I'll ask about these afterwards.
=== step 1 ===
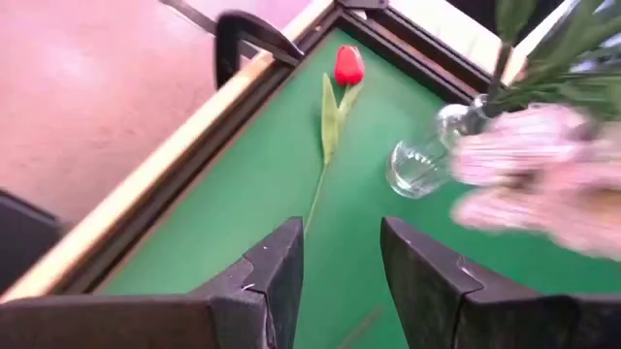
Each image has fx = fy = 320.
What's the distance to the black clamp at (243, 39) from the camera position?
34.4 cm.
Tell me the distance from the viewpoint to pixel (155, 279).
25.6 cm.
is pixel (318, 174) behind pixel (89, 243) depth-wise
Yep.
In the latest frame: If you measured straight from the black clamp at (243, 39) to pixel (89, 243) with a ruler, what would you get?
24.7 cm.
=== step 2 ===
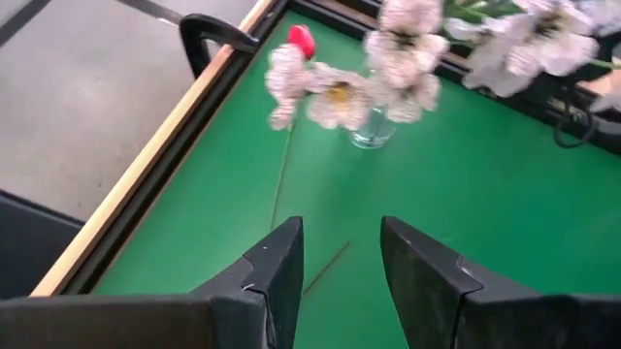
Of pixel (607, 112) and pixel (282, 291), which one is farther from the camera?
Pixel (607, 112).
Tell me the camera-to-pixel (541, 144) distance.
42.2 cm.
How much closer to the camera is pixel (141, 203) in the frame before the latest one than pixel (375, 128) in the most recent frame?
10.0 cm.
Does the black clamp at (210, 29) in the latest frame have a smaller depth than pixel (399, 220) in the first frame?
Nope.
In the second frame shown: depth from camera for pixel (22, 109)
122.4 cm.
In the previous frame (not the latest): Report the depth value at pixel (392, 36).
41.0 cm.
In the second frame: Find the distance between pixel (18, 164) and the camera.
114.6 cm.
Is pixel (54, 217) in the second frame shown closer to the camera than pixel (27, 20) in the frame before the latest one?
Yep.
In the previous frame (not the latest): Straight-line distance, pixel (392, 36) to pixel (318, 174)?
22.2 cm.
